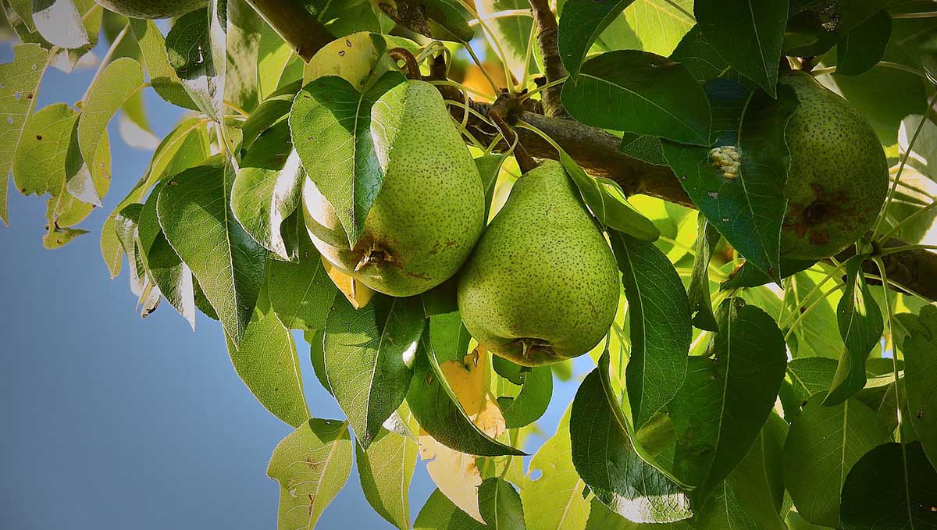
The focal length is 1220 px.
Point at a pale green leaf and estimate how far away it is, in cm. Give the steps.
Location: (212, 243)
Endpoints: (184, 170), (244, 332)
Apparent size = √((244 - 184)² + (332 - 170)²) = 173 px
Actual size ≈ 6.7 cm
Distance = focal length × actual size / apparent size = 1220 × 6.7 / 173 = 47.2 cm
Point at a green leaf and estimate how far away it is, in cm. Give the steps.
Location: (727, 395)
Endpoints: (693, 495), (759, 309)
Apparent size = √((759 - 693)² + (495 - 309)²) = 197 px
Actual size ≈ 8.4 cm
Distance = focal length × actual size / apparent size = 1220 × 8.4 / 197 = 52.0 cm
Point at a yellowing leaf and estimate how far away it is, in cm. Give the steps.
Location: (482, 415)
Endpoints: (454, 503), (478, 347)
Apparent size = √((478 - 454)² + (503 - 347)²) = 158 px
Actual size ≈ 7.2 cm
Distance = focal length × actual size / apparent size = 1220 × 7.2 / 158 = 55.6 cm
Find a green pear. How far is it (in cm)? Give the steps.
Location: (409, 206)
Endpoints: (368, 285), (453, 123)
Apparent size = √((453 - 368)² + (285 - 123)²) = 183 px
Actual size ≈ 6.9 cm
Distance = focal length × actual size / apparent size = 1220 × 6.9 / 183 = 46.0 cm
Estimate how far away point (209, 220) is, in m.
0.49
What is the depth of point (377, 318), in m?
0.50
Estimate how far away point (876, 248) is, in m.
0.60
